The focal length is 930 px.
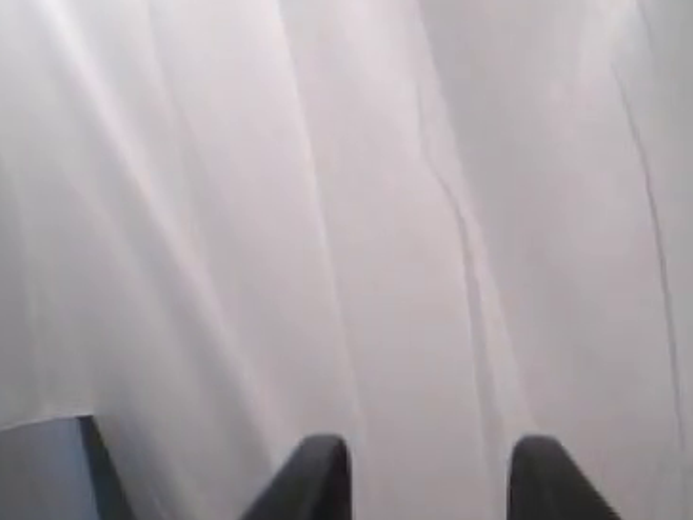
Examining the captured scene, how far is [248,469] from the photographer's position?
78.7cm

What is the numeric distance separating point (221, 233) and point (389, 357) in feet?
0.55

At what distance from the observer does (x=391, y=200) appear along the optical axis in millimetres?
748

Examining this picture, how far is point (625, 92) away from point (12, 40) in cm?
49.3

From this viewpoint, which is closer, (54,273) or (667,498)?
(667,498)

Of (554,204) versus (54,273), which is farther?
(54,273)

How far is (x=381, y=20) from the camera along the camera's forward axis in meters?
0.73

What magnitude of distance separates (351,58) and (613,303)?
28.6cm

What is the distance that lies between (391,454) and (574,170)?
27.3cm

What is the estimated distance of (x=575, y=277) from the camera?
0.73 metres

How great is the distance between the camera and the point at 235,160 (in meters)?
0.76

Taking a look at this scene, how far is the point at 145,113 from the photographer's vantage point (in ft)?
2.53

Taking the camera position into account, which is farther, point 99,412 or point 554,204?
point 99,412

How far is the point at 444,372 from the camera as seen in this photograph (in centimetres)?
75.5

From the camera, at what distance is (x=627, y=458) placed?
2.429 ft

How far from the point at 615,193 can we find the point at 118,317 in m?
0.42

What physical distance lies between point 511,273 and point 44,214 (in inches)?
15.28

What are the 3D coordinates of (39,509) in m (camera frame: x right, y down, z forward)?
(-0.280, 0.229, 0.895)

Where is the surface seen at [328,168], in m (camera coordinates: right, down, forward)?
(-0.014, -0.073, 0.753)

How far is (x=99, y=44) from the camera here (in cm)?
77.4

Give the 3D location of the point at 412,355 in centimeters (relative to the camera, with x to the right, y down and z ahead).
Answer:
(5.3, 7.7, 75.8)
